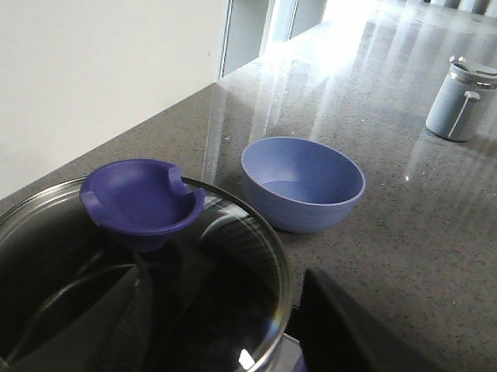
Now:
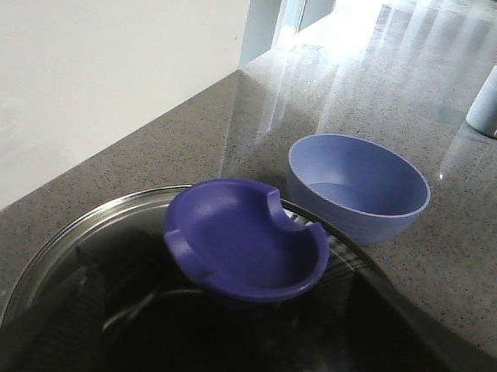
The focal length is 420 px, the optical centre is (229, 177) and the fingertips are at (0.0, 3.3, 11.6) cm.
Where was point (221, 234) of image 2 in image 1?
[129, 196]
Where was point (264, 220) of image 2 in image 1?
[165, 189]
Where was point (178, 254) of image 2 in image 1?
[90, 206]
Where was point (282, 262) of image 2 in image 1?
[171, 213]
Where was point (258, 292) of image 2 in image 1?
[144, 229]
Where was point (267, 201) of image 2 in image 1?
[168, 175]
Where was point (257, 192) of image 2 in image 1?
[160, 168]
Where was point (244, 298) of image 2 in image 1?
[131, 233]
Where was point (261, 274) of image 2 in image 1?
[151, 220]
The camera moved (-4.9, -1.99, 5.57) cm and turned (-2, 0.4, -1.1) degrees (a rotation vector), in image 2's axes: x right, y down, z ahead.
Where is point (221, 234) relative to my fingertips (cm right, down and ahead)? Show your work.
Match in image 1: (129, 196)
Lens distortion: small
With the camera's turn undone = (129, 196) rotated by (2, -0.4, 1.1) degrees = (126, 179)
Parallax in x = 126 − 221 = -95 px
Pixels from centre = 126 − 229 = -103 px
Depth = (focal length × move right − pixels from centre × move ahead) ÷ parallax = (420 × (-4.9) − (-103) × 5.57) ÷ (-95) = (-2058 − (-573.71)) ÷ (-95) = -1484.29 ÷ (-95) = 15.6 cm
Right of the camera = (x − centre x) × depth ÷ focal length = (221 − 229) × 15.6 ÷ 420 = -0.3 cm
Down from the camera = (y − centre y) × depth ÷ focal length = (234 − 177) × 15.6 ÷ 420 = 2.1 cm
Offset = (right, down, depth) − fingertips = (-0.3, 2.1, 15.6) − (0.0, 3.3, 11.6) = (-0.3, -1.2, 4.0) cm
Would the fingertips close on that exact spot? no
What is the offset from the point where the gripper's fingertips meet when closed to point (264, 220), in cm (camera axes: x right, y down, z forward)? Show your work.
Match in image 1: (165, 189)
Lens distortion: small
With the camera's turn undone = (165, 189) rotated by (2, -0.4, 1.1) degrees = (162, 173)
Parallax in x = 162 − 264 = -102 px
Pixels from centre = 162 − 229 = -67 px
Depth = (focal length × move right − pixels from centre × move ahead) ÷ parallax = (420 × (-4.9) − (-67) × 5.57) ÷ (-102) = (-2058 − (-373.19)) ÷ (-102) = -1684.81 ÷ (-102) = 16.5 cm
Right of the camera = (x − centre x) × depth ÷ focal length = (264 − 229) × 16.5 ÷ 420 = 1.4 cm
Down from the camera = (y − centre y) × depth ÷ focal length = (220 − 177) × 16.5 ÷ 420 = 1.7 cm
Offset = (right, down, depth) − fingertips = (1.4, 1.7, 16.5) − (0.0, 3.3, 11.6) = (1.4, -1.6, 4.9) cm
Would the fingertips close on that exact spot? no
